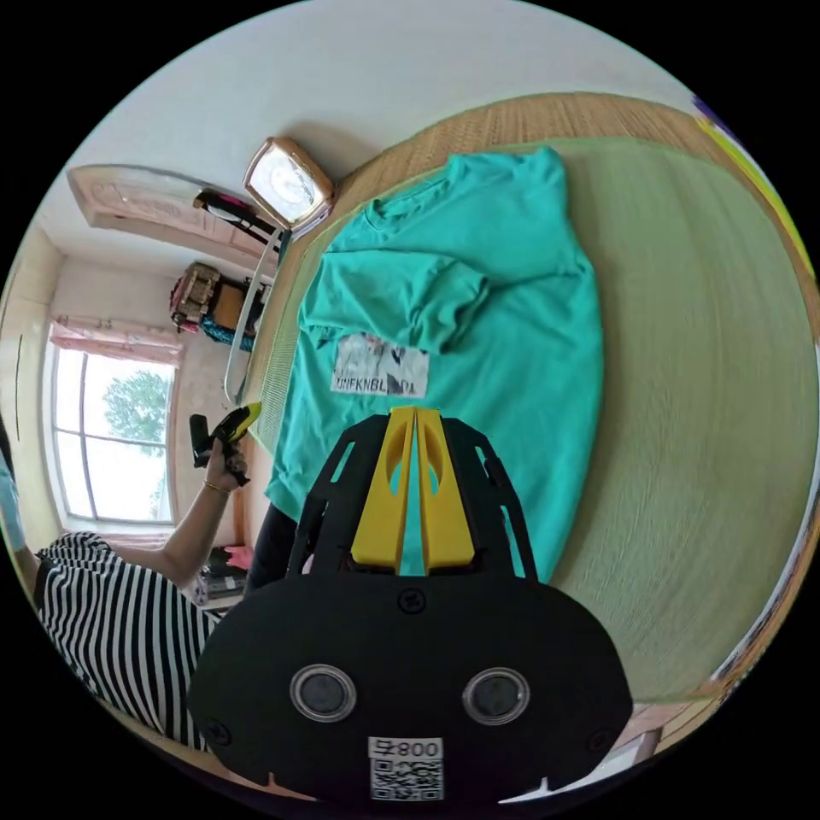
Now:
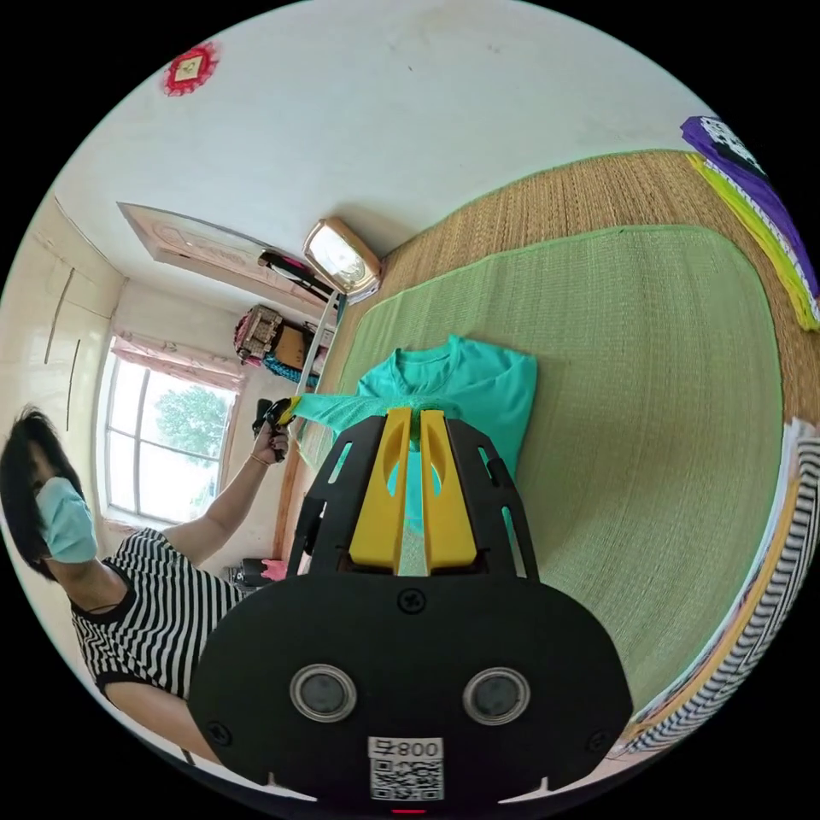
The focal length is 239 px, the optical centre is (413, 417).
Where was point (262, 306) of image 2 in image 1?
[199, 263]
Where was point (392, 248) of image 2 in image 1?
[349, 172]
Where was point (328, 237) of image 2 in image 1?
[274, 161]
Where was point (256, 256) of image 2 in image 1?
[192, 199]
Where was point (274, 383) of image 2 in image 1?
[215, 351]
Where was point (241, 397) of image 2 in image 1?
[180, 371]
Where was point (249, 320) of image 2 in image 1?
[185, 281]
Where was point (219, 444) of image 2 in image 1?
[165, 428]
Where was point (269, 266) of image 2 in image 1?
[205, 207]
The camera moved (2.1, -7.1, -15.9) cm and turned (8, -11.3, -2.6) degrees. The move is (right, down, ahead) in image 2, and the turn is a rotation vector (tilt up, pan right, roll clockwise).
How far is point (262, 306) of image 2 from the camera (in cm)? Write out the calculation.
Same point in image 1: (199, 263)
Lens distortion: too large to triangulate
Depth ≈ 189.6 cm
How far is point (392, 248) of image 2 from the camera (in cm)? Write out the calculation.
Same point in image 1: (349, 172)
Lens distortion: too large to triangulate
Depth ≈ 86.0 cm
